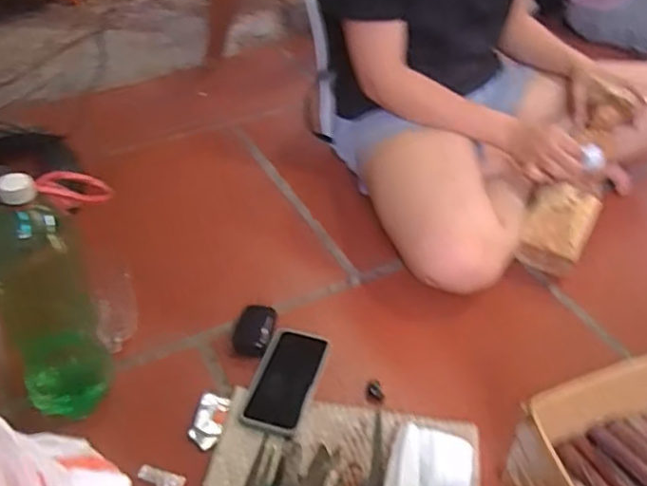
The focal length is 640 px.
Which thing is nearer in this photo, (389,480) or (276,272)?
(389,480)

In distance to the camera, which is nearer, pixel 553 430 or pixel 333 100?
pixel 553 430

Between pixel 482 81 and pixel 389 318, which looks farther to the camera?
pixel 482 81

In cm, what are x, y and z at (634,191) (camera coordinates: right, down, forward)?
(53.9, -9.0, 112.7)

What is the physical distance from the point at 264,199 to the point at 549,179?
0.468 m

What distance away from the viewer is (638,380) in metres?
0.685

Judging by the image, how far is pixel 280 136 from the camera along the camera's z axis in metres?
1.245

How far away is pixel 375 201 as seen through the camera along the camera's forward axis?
97.3cm

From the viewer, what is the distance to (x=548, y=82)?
1132mm

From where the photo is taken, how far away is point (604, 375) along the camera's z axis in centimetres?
67.3

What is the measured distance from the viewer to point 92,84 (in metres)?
1.349

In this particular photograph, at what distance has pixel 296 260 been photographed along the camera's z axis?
1042 mm

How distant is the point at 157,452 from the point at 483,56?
2.655 ft

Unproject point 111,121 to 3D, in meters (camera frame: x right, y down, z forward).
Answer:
(-0.437, -0.251, 1.305)

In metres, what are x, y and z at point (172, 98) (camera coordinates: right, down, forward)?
(-0.321, -0.308, 1.349)

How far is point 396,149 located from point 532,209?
224mm

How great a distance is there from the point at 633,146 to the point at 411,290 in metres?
0.459

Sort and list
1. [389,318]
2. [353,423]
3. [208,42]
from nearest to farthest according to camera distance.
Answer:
[353,423] < [389,318] < [208,42]

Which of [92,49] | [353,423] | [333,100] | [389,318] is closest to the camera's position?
[353,423]

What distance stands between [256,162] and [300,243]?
20.9 centimetres

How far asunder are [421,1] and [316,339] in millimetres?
534

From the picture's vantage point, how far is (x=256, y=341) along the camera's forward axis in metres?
0.873

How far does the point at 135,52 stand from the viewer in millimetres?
1398
